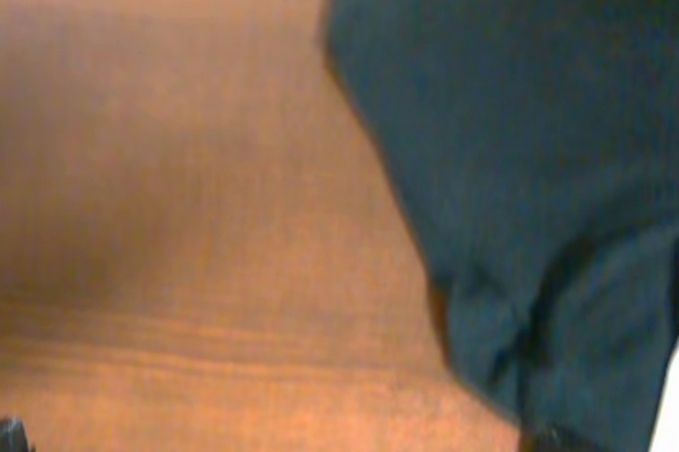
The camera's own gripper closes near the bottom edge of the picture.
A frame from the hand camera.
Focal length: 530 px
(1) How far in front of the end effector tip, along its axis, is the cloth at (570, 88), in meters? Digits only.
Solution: 0.331
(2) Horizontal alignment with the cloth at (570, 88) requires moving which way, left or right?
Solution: right
